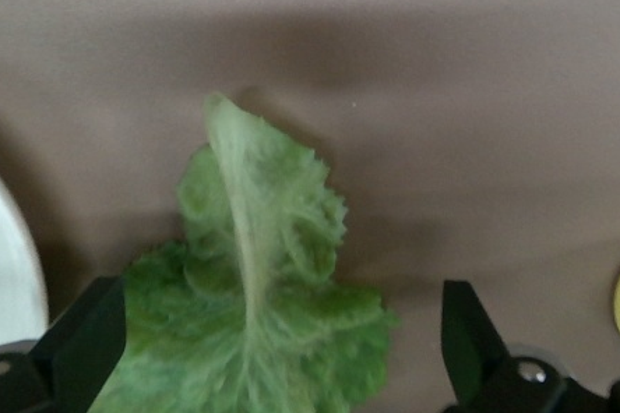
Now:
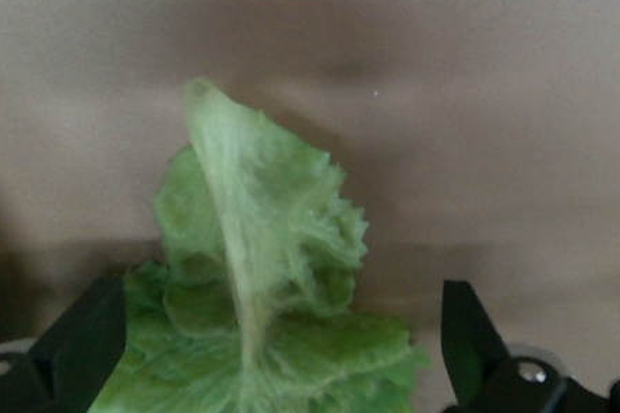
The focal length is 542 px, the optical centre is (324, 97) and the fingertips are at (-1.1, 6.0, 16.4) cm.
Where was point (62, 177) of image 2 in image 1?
[103, 171]
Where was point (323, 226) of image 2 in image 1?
[311, 210]
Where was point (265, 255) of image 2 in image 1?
[264, 231]
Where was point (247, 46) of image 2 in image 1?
[252, 67]
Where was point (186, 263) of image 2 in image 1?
[202, 240]
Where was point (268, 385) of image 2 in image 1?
[267, 340]
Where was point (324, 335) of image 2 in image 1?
[312, 299]
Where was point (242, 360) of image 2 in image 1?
[246, 318]
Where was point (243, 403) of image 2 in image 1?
[247, 355]
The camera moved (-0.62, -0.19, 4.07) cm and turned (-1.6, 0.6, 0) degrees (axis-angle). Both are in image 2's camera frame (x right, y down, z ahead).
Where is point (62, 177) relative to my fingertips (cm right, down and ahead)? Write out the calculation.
In image 1: (103, 171)
Lens distortion: small
With the camera's turn undone = (103, 171) rotated by (1.6, -0.6, 0) degrees = (97, 156)
Disparity in x = 97 - 62 = 35 px
Pixels from centre = 97 - 324 = -227 px
Depth = (focal length * move right - pixels from centre * move ahead) / disparity = (542 * (-0.62) - (-227) * 4.07) / 35 = (-336.04 - (-923.89)) / 35 = 587.85 / 35 = 16.8 cm
Right of the camera = (x - centre x) * depth / focal length = (62 - 324) * 16.8 / 542 = -8.1 cm
Down from the camera = (y - centre y) * depth / focal length = (177 - 97) * 16.8 / 542 = 2.5 cm
From the fingertips = (right, down, depth) - fingertips = (-8.1, 2.5, 16.8) - (-1.1, 6.0, 16.4) = (-7.0, -3.5, 0.4) cm
Between the fingers? no
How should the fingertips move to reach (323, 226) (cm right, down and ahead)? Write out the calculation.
In image 1: (311, 210)
Lens distortion: small
With the camera's turn undone = (311, 210) rotated by (1.6, -0.6, 0) degrees = (305, 194)
Disparity in y = 194 - 226 = -32 px
Pixels from centre = 194 - 97 = 97 px
Depth = (focal length * move down - pixels from centre * move ahead) / disparity = (542 * (-0.19) - 97 * 4.07) / (-32) = (-102.98 - 394.79) / (-32) = -497.77 / (-32) = 15.6 cm
Right of the camera = (x - centre x) * depth / focal length = (323 - 324) * 15.6 / 542 = 0.0 cm
Down from the camera = (y - centre y) * depth / focal length = (226 - 97) * 15.6 / 542 = 3.7 cm
From the fingertips = (right, down, depth) - fingertips = (0.0, 3.7, 15.6) - (-1.1, 6.0, 16.4) = (1.1, -2.3, -0.8) cm
Between the fingers? no
